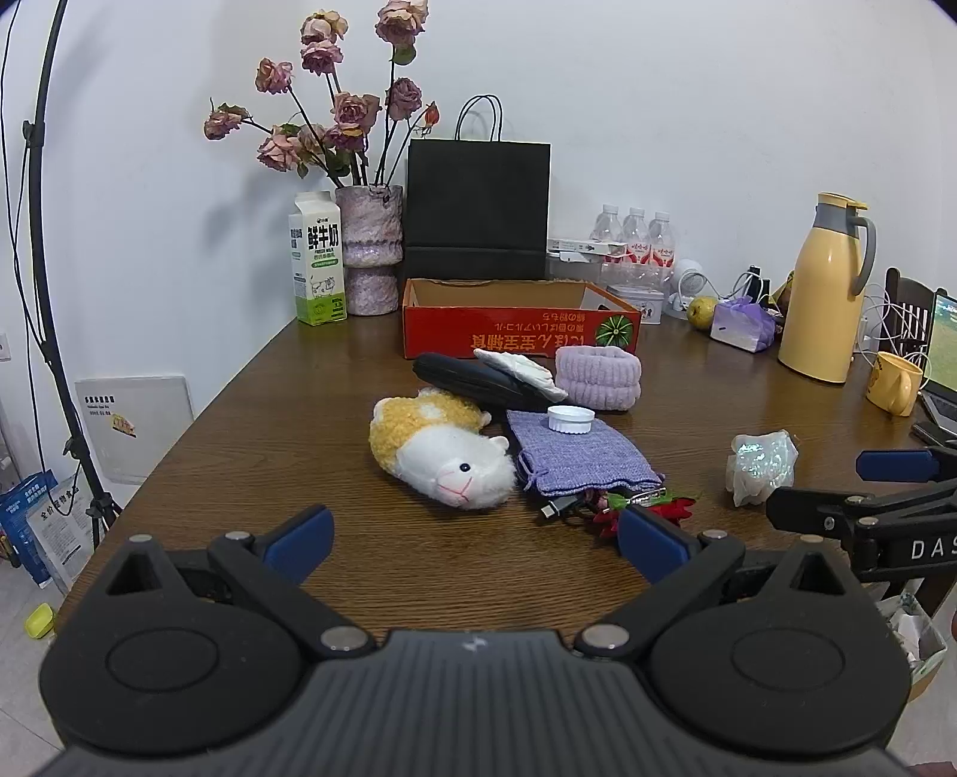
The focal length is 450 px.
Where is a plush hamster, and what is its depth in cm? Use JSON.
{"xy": [426, 441], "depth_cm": 30.0}
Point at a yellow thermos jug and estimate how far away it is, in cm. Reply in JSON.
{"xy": [832, 276], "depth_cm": 51.6}
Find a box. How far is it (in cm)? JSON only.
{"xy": [447, 317], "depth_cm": 55.8}
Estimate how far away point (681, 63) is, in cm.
70.4
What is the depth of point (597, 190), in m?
0.834
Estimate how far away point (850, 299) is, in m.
0.509
